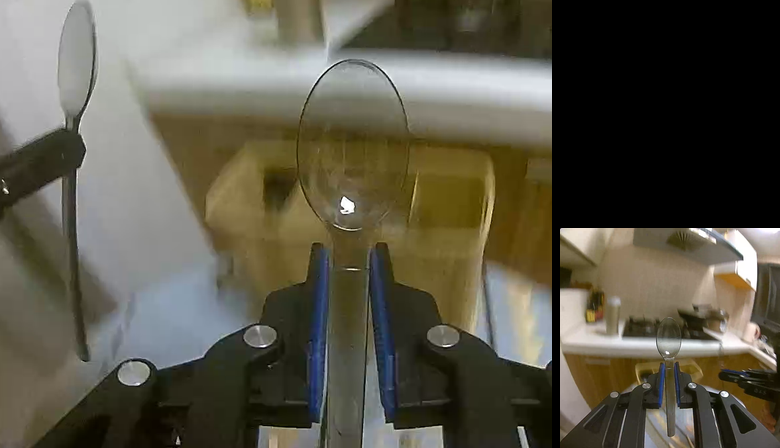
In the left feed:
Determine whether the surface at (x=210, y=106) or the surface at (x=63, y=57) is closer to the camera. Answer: Of the two, the surface at (x=210, y=106) and the surface at (x=63, y=57), the one nearest the camera is the surface at (x=63, y=57).
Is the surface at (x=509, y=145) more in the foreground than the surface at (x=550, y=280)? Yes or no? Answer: yes
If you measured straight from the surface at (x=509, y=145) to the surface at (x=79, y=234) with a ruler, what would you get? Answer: The estimated distance from the surface at (x=79, y=234) to the surface at (x=509, y=145) is 64.8 cm.
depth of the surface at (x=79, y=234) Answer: The surface at (x=79, y=234) has a depth from the camera of 63.6 cm.
